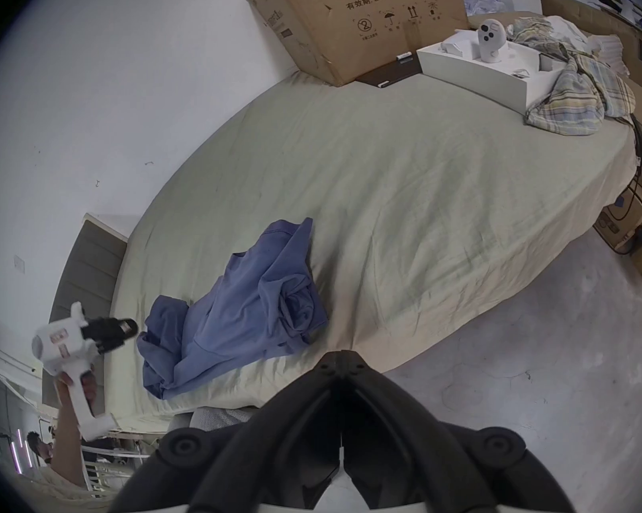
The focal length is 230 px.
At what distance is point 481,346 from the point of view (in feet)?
1.529

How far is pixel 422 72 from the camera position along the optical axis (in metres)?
0.382

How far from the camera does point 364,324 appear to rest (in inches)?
8.46

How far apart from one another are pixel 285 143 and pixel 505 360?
2.532 feet

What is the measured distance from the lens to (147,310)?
494 millimetres

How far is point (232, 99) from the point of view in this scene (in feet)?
2.981

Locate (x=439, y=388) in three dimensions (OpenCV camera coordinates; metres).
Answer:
(0.310, 0.355, 0.479)

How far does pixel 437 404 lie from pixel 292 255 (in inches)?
22.42

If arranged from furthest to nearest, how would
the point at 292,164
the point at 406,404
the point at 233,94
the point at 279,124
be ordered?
1. the point at 233,94
2. the point at 279,124
3. the point at 292,164
4. the point at 406,404

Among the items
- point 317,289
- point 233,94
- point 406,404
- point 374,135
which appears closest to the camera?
point 406,404

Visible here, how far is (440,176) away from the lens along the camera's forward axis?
242 millimetres

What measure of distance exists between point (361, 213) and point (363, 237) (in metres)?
0.037

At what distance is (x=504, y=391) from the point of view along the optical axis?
385mm

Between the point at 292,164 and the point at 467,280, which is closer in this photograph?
the point at 467,280

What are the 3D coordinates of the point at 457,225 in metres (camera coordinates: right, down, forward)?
(0.143, -0.034, 0.208)

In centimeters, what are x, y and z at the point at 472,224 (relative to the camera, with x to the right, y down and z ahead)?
(15.7, -3.5, 19.9)

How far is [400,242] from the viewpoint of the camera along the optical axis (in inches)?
9.18

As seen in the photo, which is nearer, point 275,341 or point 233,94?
point 275,341

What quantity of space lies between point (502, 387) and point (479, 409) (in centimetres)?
8.2

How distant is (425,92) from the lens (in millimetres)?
336

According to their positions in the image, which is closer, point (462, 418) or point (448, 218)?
point (448, 218)

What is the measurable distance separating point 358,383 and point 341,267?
18.3cm

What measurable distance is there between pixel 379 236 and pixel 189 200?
0.642 metres
